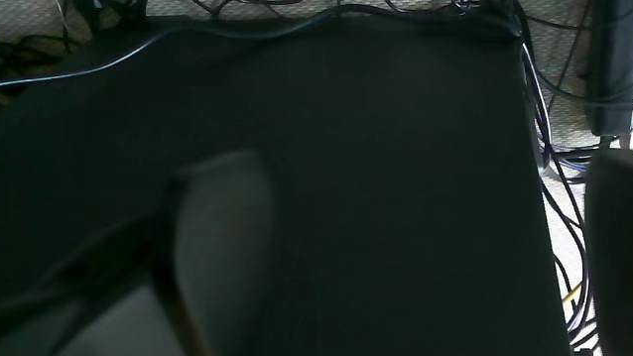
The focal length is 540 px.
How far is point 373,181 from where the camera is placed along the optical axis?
36.7 centimetres

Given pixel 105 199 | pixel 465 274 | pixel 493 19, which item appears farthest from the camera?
pixel 493 19

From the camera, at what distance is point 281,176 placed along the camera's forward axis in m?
0.387

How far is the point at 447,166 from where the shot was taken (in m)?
0.369

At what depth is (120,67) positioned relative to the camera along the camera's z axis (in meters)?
0.573

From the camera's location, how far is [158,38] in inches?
23.88

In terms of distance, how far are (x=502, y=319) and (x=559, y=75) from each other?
1.462ft

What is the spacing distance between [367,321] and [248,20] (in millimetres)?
466

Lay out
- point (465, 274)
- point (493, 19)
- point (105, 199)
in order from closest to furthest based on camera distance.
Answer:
point (465, 274) → point (105, 199) → point (493, 19)

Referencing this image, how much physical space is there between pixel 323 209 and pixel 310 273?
0.181 ft

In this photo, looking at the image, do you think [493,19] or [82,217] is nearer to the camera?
[82,217]

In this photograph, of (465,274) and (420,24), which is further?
(420,24)

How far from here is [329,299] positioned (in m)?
0.290

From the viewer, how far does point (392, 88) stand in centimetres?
47.0

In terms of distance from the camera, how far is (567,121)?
0.628 metres

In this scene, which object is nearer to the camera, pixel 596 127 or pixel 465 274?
pixel 465 274

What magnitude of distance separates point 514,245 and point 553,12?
39.1 centimetres

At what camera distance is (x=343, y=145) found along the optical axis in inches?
16.14

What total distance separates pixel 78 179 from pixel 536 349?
0.334 m

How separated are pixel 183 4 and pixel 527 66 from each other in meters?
0.399

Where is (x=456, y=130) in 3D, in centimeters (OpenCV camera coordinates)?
(10.7, -3.7, 40.3)

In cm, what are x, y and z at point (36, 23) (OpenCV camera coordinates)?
(-32.1, -18.0, 74.7)

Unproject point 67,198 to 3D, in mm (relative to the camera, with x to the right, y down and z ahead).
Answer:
(-160, 16, 408)
